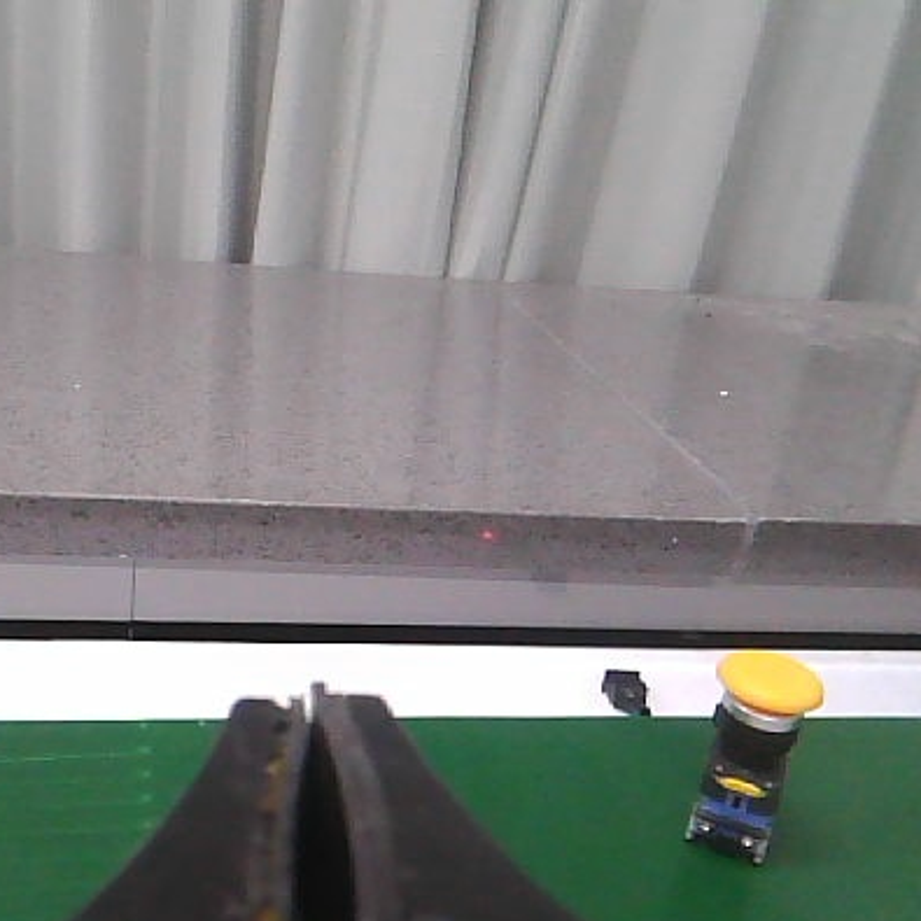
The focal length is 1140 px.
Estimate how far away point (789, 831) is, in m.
0.471
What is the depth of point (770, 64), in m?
1.221
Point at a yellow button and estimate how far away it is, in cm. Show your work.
Location: (768, 682)
Opposite edges: (721, 683), (819, 683)
Size in the image = 819 − 721 = 98 px
Real size ≈ 3.7 cm
Distance from the camera = focal length × real size ÷ size in the image = 1140 × 3.7 ÷ 98 = 43.0 cm
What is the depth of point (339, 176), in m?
1.214
